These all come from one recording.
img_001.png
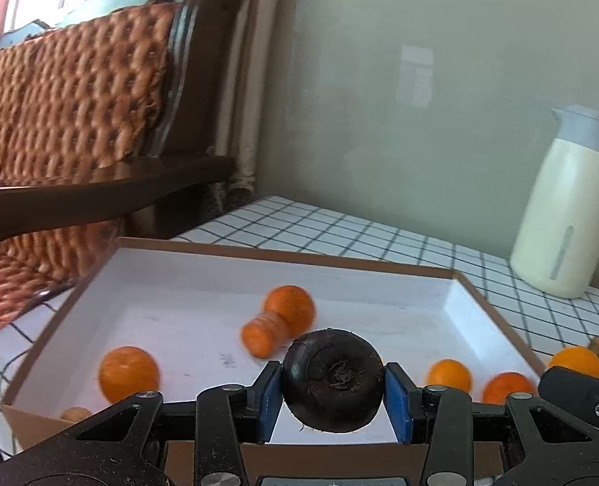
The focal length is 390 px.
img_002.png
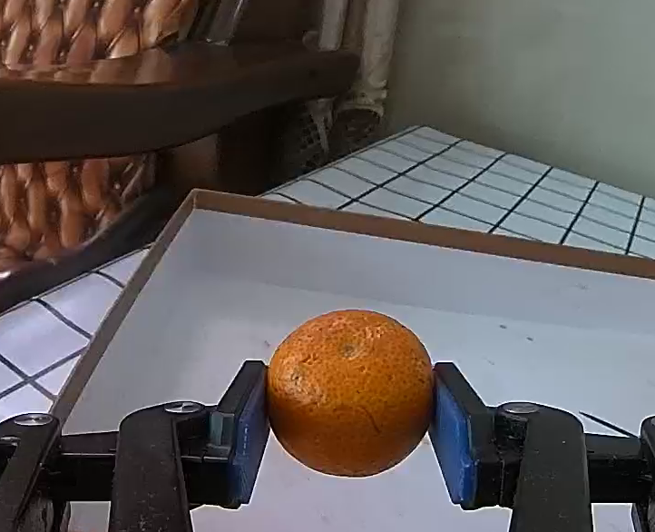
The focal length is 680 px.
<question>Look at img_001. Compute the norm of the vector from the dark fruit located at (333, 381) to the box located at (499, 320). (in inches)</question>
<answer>8.7</answer>
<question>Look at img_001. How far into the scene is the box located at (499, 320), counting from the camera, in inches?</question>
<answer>11.2</answer>
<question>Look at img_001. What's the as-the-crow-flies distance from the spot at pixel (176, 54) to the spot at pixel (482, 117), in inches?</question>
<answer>19.7</answer>
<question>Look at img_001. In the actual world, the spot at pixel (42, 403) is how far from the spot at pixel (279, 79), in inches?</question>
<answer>25.4</answer>
